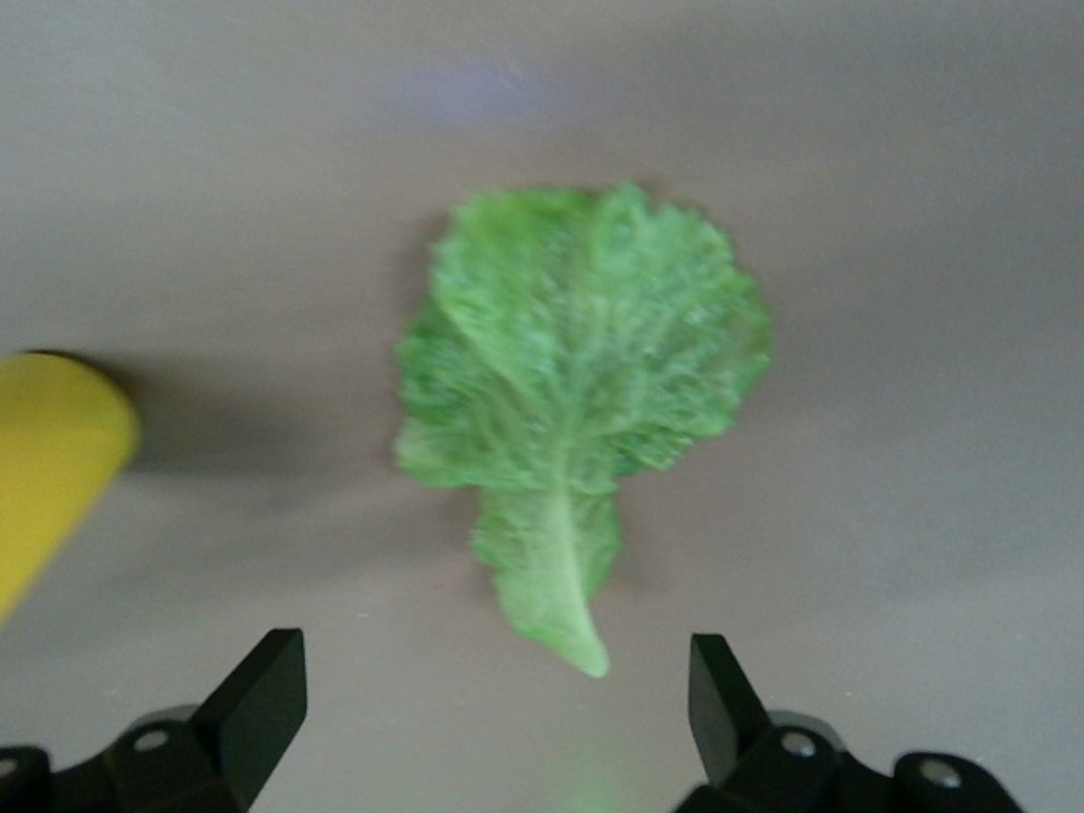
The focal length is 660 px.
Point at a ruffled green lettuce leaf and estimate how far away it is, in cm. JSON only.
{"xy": [576, 371], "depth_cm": 20.0}
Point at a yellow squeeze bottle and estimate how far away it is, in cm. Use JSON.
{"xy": [53, 459], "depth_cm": 17.7}
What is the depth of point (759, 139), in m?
0.190
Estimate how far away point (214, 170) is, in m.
0.182
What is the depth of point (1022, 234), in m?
0.211
